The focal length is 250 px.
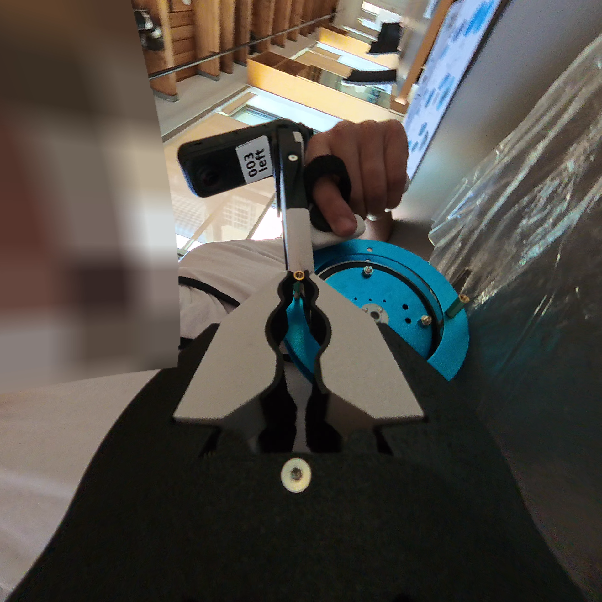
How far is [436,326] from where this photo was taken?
0.523 feet

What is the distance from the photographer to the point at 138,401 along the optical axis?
0.068 meters

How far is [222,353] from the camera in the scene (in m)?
0.083

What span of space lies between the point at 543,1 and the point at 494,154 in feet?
0.466

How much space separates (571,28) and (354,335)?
26.1cm

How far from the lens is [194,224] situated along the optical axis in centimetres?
274.8

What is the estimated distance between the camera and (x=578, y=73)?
14.7cm

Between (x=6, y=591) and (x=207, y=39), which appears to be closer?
(x=6, y=591)

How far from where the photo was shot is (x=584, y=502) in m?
0.083

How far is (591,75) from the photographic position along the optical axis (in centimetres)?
13.7

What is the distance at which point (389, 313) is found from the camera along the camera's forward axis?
16.4 centimetres

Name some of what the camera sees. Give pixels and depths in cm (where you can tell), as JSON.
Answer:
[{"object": "brass standoff", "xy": [298, 275]}, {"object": "blue disc assembly", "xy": [407, 293], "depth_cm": 17.1}, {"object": "standing standoff", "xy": [457, 306], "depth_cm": 15.2}]

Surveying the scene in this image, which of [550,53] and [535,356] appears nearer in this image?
[535,356]

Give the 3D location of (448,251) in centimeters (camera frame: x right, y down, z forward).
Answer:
(12.8, -4.3, 21.9)

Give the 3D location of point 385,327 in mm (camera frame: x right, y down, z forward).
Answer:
(31, 10, 94)

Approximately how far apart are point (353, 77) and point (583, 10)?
1463mm

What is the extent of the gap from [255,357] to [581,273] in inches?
5.52

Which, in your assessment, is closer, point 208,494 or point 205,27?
point 208,494
